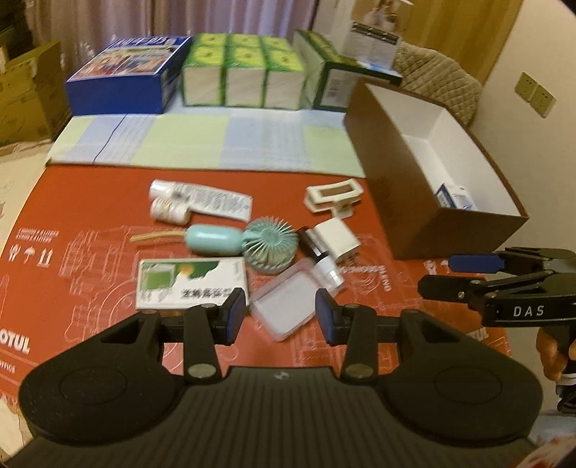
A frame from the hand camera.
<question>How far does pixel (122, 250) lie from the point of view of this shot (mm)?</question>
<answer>about 290 mm</answer>
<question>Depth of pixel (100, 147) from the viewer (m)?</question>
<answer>about 0.378 m</answer>
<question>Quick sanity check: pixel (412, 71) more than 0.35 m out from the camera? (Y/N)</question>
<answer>Y</answer>
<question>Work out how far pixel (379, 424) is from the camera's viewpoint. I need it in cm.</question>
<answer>about 4.2 cm</answer>
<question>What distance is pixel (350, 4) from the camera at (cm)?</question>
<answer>about 39.6 cm</answer>
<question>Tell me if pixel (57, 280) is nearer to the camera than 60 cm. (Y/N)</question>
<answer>Y</answer>
